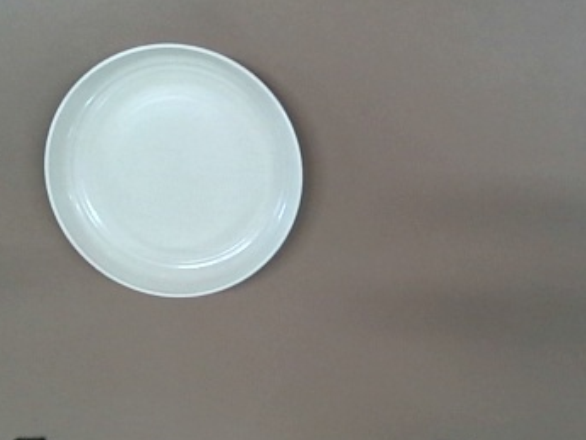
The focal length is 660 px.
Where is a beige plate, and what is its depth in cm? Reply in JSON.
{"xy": [172, 169], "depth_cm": 52.7}
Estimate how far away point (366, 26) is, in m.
0.501
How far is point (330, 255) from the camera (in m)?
0.549
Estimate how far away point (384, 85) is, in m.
0.512
